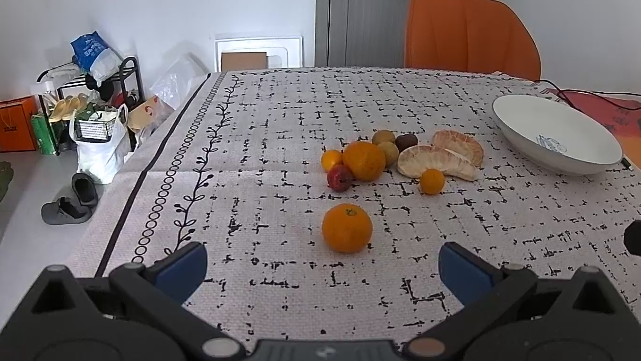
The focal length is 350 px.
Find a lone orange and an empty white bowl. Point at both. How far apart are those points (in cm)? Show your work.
Lone orange: at (346, 228), depth ~ 25.4 cm
Empty white bowl: at (558, 133), depth ~ 44.6 cm
Difference across the image ~ 34.8 cm
Depth difference = 44.6 - 25.4 = 19.2 cm
Total distance = sqrt(difference across the image**2 + depth difference**2) = sqrt(34.8**2 + 19.2**2) = 39.7 cm
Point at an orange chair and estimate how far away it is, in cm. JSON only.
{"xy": [470, 36], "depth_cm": 92.5}
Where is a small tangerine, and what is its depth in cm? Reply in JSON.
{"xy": [431, 180], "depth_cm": 32.5}
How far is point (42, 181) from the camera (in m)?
1.489
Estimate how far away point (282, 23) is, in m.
1.727
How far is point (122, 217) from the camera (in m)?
0.278
